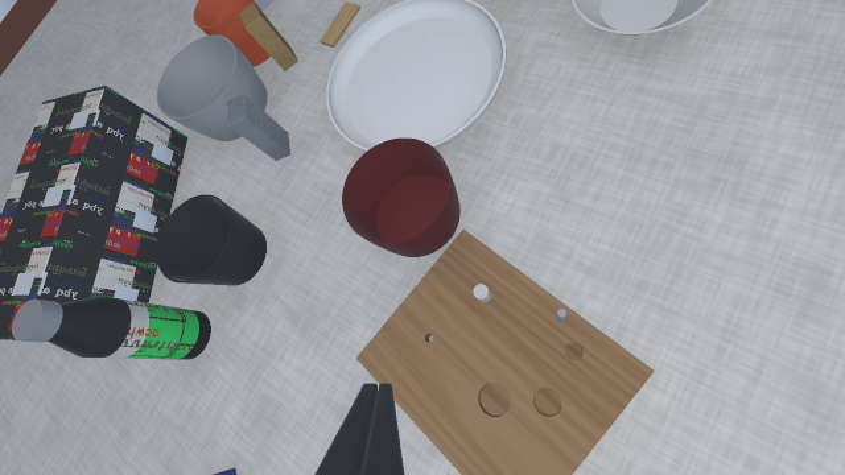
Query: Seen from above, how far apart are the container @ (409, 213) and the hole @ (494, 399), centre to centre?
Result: 0.172 metres
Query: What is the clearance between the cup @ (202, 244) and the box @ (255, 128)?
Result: 0.068 metres
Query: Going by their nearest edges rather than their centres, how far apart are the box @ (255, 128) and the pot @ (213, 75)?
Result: 0.031 metres
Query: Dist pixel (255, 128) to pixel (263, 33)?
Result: 0.128 metres
